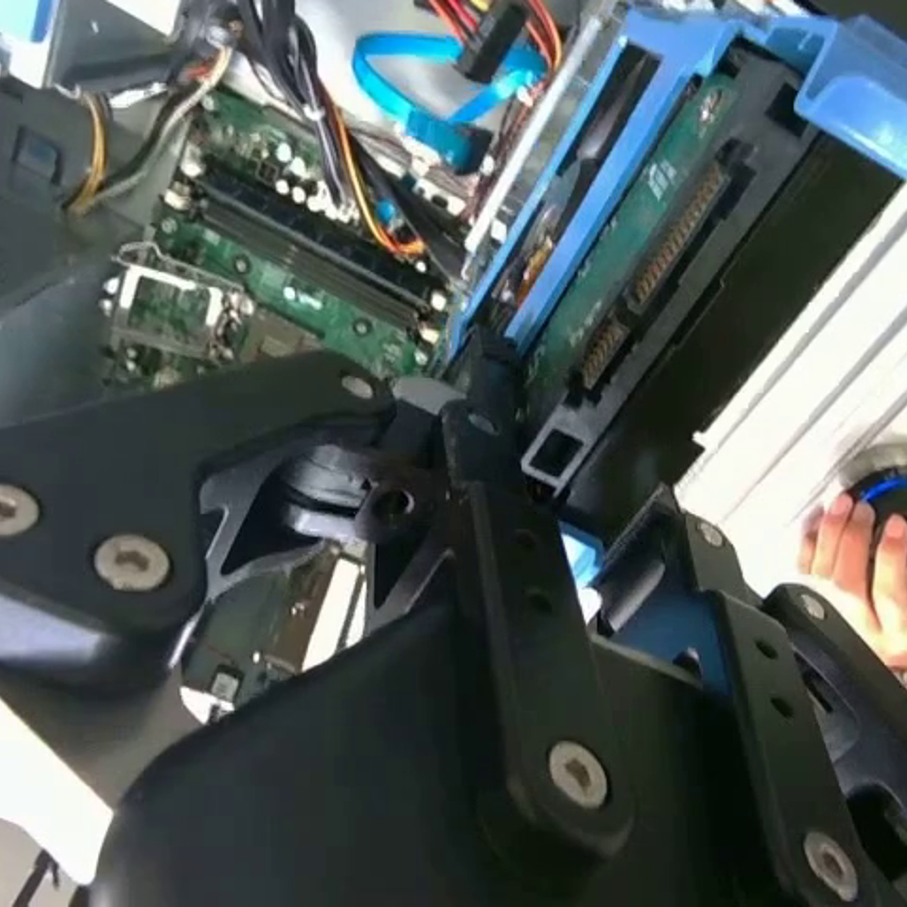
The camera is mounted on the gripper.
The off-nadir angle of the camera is 32°.
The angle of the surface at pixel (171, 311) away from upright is 87°.
